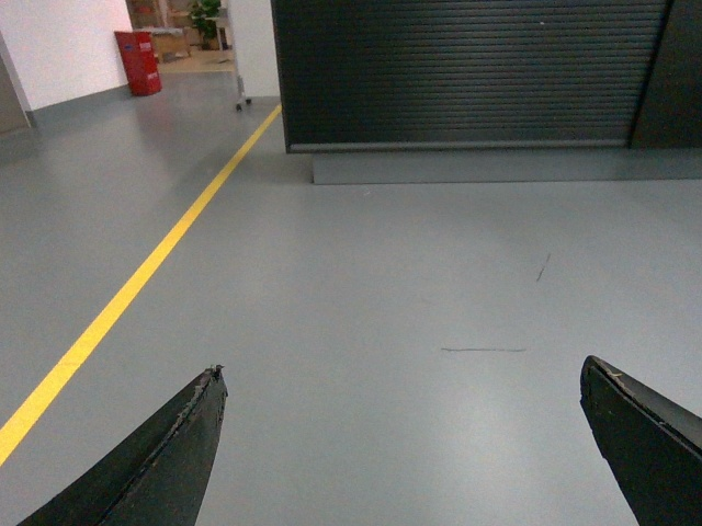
Which is closer: point 634,425, point 63,354?
Point 634,425.

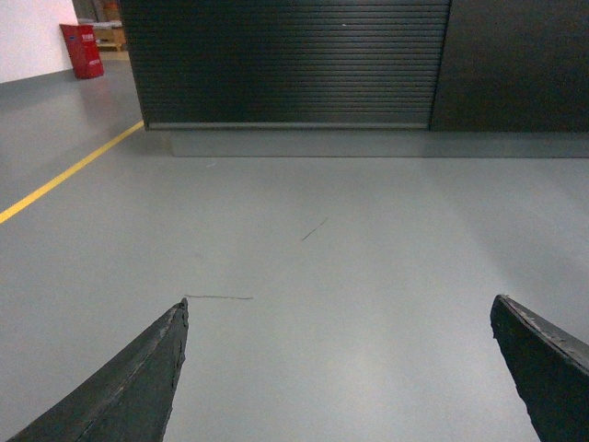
Which is closer: point 239,289, point 386,22?
Point 239,289.

